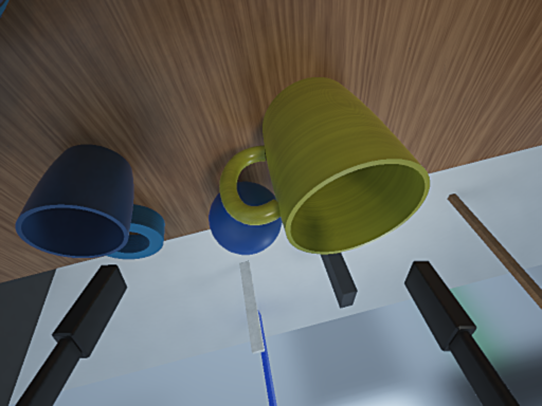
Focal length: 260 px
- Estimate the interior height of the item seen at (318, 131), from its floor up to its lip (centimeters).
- About 7.6 cm.
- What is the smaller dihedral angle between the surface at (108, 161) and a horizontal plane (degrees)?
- About 82°.
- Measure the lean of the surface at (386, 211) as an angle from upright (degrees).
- About 0°.
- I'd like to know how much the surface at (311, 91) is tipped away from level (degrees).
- About 85°.
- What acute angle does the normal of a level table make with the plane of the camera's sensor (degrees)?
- About 39°.
